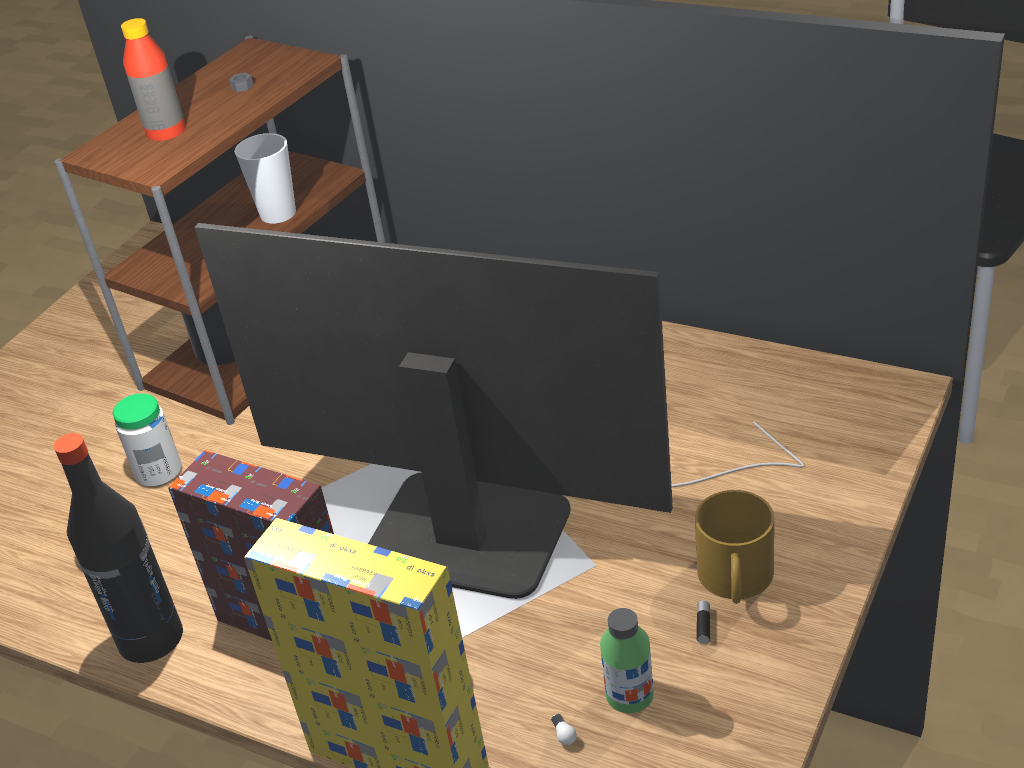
### How far off is the jar seen at (146, 439) from whoever took this picture?
1.75m

### What's the depth to the mug seen at (740, 560)?
1.50m

### For this image, determine the depth of the bottle seen at (626, 663).
1.39m

### What's the as-the-crow-flies distance from the mug seen at (740, 560) to the jar seen at (146, 439)?
0.76m

### So how much further back is the surface at (813, 159) than the surface at (446, 703), then?
0.42m

